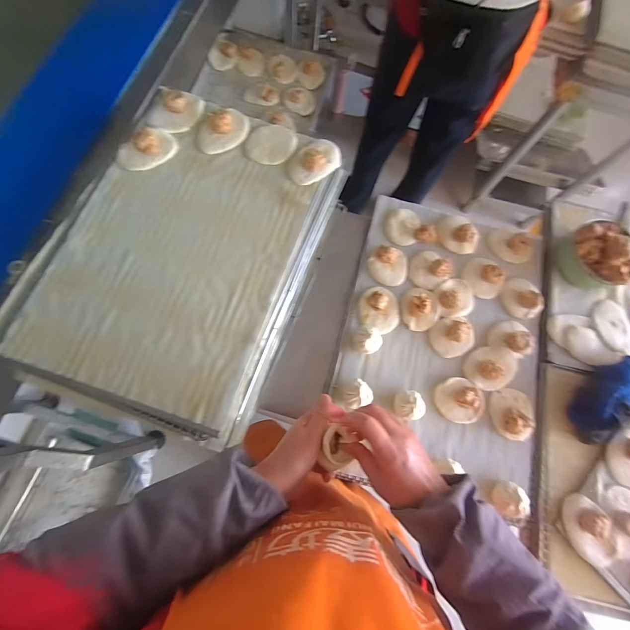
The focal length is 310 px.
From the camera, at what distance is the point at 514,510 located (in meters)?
0.530

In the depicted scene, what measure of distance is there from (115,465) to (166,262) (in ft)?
3.536

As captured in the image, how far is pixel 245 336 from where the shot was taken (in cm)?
53.8

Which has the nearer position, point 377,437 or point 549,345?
point 377,437

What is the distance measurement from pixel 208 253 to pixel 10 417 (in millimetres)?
1286

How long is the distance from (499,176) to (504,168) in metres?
0.035

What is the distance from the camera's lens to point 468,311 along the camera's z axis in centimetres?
67.4

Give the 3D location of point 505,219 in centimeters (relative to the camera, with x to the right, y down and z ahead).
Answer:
(98.0, -49.1, 161.7)

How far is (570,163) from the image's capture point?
1.651m

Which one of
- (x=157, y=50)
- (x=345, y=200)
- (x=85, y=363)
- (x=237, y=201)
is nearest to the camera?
(x=85, y=363)

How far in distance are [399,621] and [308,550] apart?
0.080 metres

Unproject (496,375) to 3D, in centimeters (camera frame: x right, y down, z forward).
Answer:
(34.7, 11.6, 60.0)

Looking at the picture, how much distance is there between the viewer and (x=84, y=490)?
1.301m

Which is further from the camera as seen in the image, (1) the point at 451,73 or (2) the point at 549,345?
(1) the point at 451,73

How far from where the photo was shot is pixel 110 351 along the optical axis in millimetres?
513

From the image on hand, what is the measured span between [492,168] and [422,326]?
1.234 metres

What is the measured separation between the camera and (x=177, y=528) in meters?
0.290

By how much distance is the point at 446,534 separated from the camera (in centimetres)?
29.8

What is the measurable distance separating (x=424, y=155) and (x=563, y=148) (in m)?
0.988

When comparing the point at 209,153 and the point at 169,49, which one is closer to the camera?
the point at 209,153

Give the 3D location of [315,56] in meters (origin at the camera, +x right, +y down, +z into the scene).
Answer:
(0.001, -0.833, 1.009)

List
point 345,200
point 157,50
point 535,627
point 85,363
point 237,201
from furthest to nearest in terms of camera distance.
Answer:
point 345,200 → point 157,50 → point 237,201 → point 85,363 → point 535,627

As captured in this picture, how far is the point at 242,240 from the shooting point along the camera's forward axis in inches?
23.02
